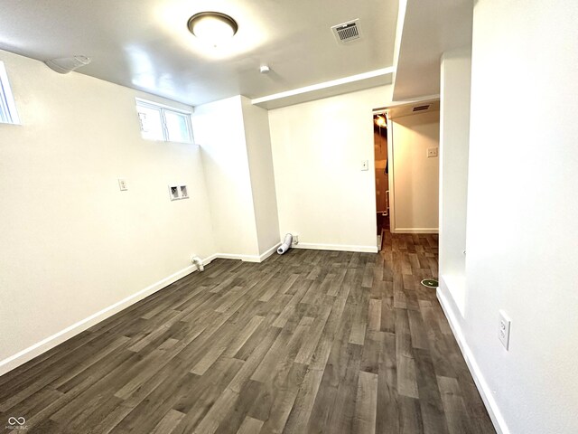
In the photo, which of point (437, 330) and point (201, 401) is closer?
point (201, 401)

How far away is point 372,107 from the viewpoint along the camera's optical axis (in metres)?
3.19

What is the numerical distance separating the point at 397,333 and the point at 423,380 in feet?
1.38

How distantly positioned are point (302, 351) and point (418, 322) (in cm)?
95

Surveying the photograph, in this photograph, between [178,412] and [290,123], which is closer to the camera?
[178,412]

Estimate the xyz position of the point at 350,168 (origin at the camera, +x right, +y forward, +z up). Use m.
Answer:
(0.89, 3.45, 0.70)

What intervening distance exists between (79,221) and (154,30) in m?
1.74

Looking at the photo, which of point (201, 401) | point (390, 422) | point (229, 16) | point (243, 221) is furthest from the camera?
point (243, 221)

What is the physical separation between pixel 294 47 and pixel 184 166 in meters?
2.08

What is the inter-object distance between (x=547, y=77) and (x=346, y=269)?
8.31ft

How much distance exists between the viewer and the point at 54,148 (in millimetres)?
2045

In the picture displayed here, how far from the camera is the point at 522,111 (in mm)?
847

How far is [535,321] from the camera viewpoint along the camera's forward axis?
2.64ft

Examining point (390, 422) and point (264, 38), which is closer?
point (390, 422)

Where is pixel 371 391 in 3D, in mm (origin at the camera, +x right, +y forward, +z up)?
(461, 1333, -976)

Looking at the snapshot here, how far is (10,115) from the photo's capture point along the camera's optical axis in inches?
71.7

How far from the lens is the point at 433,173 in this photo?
405 centimetres

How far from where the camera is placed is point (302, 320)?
2053mm

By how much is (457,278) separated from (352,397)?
1359mm

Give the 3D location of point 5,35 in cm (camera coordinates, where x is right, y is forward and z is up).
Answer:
(-191, 161, 122)

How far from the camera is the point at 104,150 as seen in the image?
239 cm

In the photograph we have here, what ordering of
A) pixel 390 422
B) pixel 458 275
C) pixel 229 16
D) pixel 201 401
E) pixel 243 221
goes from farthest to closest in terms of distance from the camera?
pixel 243 221 > pixel 458 275 > pixel 229 16 > pixel 201 401 > pixel 390 422

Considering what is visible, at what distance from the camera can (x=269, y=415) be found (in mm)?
1250
